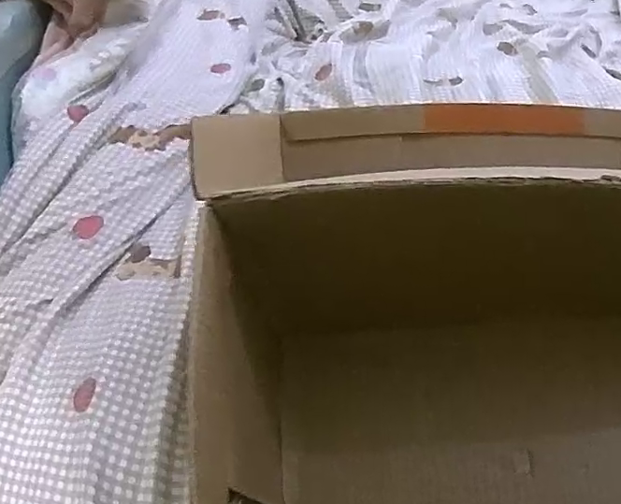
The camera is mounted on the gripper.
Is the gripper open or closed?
No gripper can be made out in the photo, so its state can't be told.
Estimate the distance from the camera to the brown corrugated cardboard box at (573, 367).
0.233 m
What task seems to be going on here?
It may be packing or unpacking a box on a bed, but the photo doesn't show enough to be sure.
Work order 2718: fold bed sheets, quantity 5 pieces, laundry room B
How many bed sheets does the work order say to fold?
5 pieces
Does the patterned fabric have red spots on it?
Yes, it does.
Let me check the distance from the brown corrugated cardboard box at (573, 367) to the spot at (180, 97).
0.455 m
